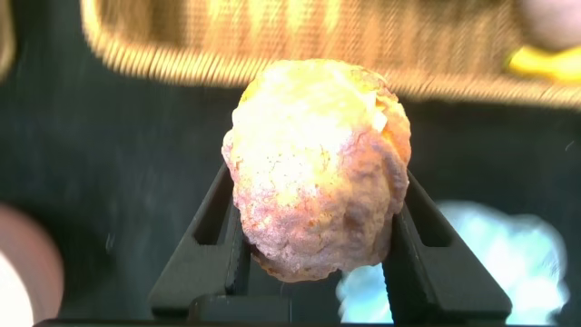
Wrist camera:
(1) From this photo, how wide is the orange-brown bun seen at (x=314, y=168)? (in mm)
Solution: Roughly 49 mm.
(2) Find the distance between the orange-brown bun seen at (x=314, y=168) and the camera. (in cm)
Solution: I'd say 7.3 cm.
